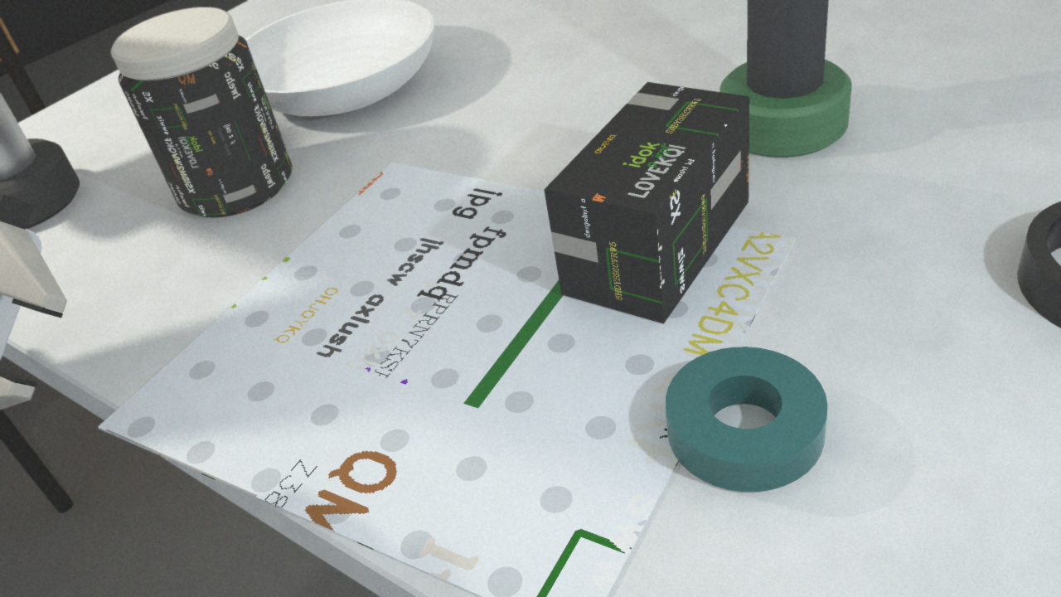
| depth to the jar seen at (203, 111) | 57.0 centimetres |
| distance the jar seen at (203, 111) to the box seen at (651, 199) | 30.5 centimetres |
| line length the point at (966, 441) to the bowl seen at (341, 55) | 59.7 centimetres |
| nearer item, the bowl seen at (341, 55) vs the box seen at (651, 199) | the box |
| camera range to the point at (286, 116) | 72.9 centimetres |
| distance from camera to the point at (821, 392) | 39.8 centimetres |
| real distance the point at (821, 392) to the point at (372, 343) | 23.8 centimetres |
